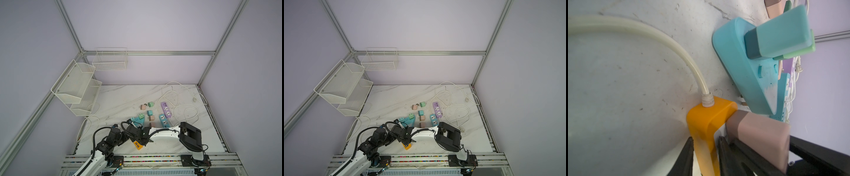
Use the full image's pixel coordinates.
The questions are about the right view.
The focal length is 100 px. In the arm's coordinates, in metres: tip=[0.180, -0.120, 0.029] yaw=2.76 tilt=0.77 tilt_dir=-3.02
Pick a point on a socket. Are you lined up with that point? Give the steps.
Socket: pixel (705, 120)
Going straight down, the gripper lands at: (706, 144)
Gap right in the picture: about -0.004 m
Gap up in the picture: about 0.024 m
Picture right, in the arm's axes = (cos(yaw), sin(yaw)) = (cos(2.76), sin(2.76)) = (-0.928, 0.372)
Picture up, in the arm's axes = (-sin(yaw), cos(yaw)) = (-0.372, -0.928)
Move = gap right * picture right + gap up * picture up = -0.004 * (-0.928, 0.372) + 0.024 * (-0.372, -0.928) = (-0.005, -0.024) m
Goal = tip + move = (0.180, -0.120) + (-0.005, -0.024) = (0.175, -0.144) m
Length of the move = sqrt((-0.005)^2 + (-0.024)^2) = 0.025 m
Lined up (within 0.02 m)? 0.025 >= 0.02, so no
